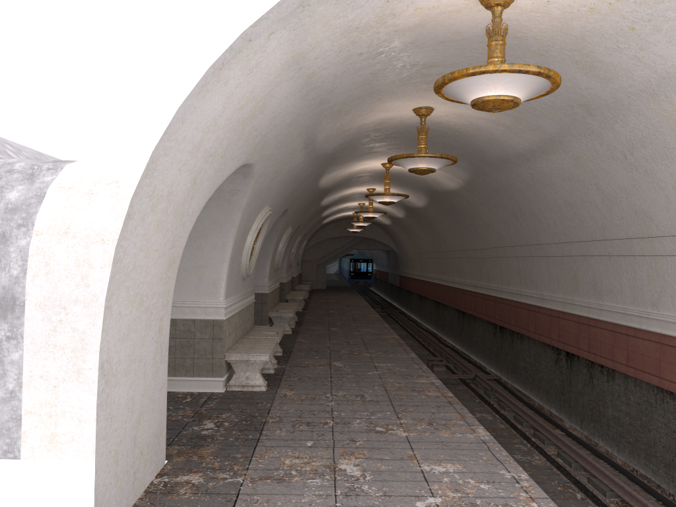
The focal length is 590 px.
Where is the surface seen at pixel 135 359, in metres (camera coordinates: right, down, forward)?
(-1.46, 0.76, 4.22)

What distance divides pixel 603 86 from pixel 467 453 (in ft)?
12.9

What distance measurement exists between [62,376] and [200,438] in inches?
57.9

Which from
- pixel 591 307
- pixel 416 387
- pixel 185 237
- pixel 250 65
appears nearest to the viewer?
pixel 250 65

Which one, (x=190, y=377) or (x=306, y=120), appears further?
(x=190, y=377)

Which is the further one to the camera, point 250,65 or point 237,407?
point 237,407

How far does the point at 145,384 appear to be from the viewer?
177 inches

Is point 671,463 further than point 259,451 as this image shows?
Yes

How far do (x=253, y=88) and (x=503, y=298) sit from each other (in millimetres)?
10680

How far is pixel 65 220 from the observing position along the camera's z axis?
17.5ft

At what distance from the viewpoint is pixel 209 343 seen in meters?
7.87

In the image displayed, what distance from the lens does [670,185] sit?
647cm

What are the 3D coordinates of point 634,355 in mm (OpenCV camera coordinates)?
(4042, 1389, 7974)

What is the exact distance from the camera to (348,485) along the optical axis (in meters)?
4.72

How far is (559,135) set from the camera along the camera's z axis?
7.68 meters

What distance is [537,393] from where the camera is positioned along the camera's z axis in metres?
11.8

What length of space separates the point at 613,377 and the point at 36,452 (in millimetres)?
7667

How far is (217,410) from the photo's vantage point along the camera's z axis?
690 centimetres

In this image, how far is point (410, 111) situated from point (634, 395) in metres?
5.10

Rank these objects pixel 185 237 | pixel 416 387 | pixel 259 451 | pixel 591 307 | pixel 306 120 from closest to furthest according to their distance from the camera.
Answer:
pixel 185 237, pixel 259 451, pixel 306 120, pixel 416 387, pixel 591 307

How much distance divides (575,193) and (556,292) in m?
2.59

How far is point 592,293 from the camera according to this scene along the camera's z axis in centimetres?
923

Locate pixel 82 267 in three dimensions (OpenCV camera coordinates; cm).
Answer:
(-228, 13, 521)
